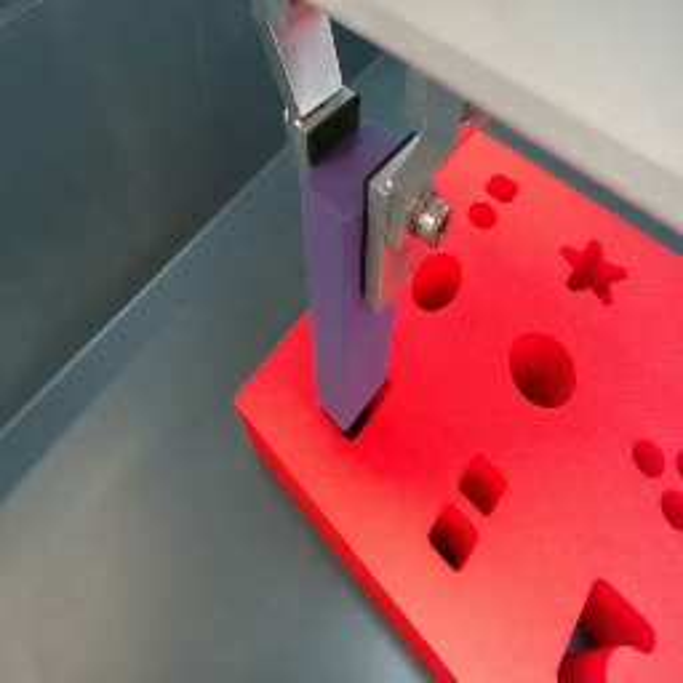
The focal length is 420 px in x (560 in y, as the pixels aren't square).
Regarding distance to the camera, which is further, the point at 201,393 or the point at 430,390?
the point at 201,393

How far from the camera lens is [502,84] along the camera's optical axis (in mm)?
68

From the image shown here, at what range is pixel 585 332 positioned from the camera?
23.1cm

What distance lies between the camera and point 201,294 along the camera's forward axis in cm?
31.4

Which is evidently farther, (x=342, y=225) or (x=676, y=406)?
(x=676, y=406)

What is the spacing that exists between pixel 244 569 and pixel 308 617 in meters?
0.041

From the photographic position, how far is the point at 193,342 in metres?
0.297

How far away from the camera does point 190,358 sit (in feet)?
0.957

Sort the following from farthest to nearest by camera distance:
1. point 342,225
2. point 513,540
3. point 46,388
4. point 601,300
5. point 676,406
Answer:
point 46,388, point 601,300, point 676,406, point 513,540, point 342,225

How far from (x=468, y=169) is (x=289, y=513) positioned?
0.208 m

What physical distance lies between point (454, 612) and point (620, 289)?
17.2 centimetres

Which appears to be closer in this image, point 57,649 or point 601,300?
point 57,649

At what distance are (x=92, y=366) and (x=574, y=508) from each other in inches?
11.97

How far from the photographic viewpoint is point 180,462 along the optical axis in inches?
10.28

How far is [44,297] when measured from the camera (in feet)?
0.888

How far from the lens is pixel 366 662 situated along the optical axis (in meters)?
0.213

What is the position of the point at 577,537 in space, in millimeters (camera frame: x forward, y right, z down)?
(188, 111, 67)

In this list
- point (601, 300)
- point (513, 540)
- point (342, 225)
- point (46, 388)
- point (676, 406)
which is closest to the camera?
point (342, 225)

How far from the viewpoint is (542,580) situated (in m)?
0.181

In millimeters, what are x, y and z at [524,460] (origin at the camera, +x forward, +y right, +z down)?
(203, 93, 44)

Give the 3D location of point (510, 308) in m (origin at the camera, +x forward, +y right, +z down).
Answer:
(0.239, 0.102, -0.014)

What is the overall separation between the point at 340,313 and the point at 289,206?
217 millimetres

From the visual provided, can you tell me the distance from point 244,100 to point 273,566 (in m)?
0.264
